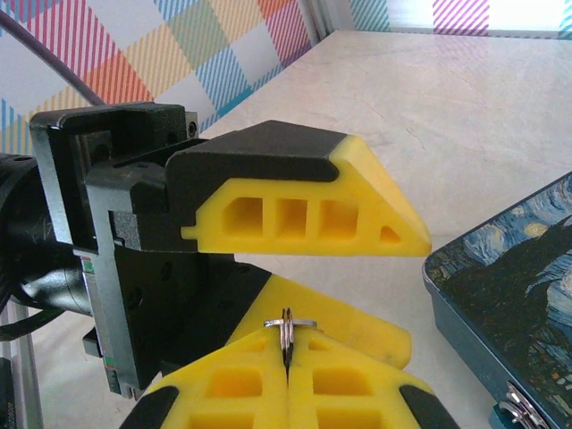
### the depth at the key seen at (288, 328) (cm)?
8.4

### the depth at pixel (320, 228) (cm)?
8.8

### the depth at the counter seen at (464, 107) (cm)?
40.9

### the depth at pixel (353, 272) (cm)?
32.0

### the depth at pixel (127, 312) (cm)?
9.7

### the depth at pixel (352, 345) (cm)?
11.2

